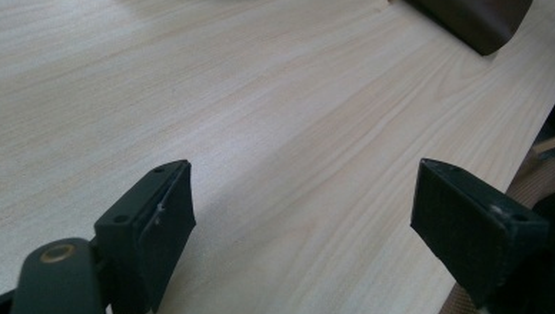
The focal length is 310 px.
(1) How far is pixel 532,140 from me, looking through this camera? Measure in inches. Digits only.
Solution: 9.1
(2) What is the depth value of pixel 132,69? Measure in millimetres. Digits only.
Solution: 147
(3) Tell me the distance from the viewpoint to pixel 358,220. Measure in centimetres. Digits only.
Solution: 15.4
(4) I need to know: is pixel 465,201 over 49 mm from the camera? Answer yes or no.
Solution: Yes
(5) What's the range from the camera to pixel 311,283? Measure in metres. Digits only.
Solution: 0.133
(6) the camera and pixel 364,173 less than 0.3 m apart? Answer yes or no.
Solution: Yes
